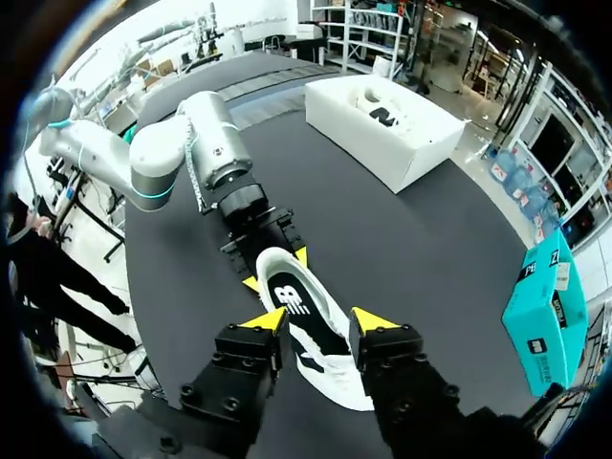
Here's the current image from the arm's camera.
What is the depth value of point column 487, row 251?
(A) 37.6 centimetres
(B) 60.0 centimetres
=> A
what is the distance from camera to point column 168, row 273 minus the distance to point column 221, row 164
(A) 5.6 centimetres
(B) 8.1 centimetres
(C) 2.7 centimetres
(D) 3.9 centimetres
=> B
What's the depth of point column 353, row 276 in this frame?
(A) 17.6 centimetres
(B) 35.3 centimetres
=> B
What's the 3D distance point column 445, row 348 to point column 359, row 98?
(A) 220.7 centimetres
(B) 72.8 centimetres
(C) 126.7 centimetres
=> B
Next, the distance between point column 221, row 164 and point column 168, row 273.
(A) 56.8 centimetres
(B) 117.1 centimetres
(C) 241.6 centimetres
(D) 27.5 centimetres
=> D
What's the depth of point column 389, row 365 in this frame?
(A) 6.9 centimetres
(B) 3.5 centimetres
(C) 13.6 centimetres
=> A
